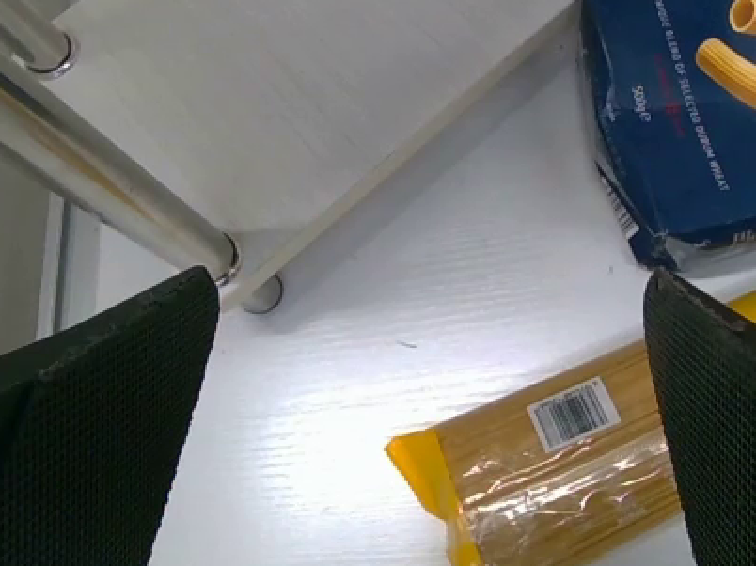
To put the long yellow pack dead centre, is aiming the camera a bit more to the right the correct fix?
yes
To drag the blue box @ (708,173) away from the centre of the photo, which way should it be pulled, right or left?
right
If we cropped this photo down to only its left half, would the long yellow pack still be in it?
no
